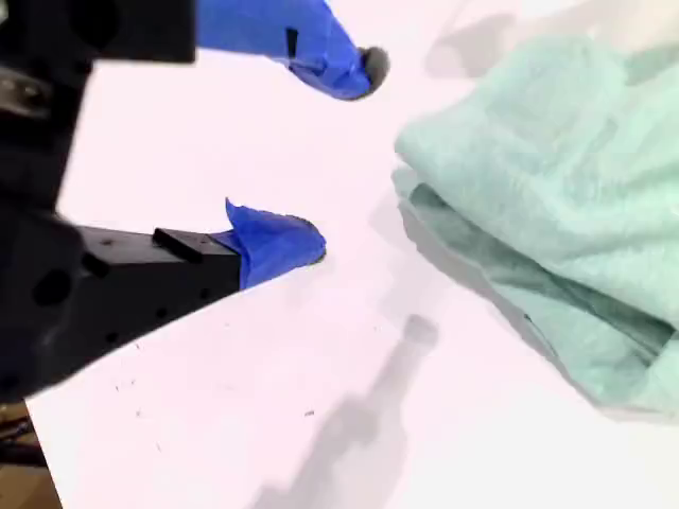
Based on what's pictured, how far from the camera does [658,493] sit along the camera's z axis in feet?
0.46
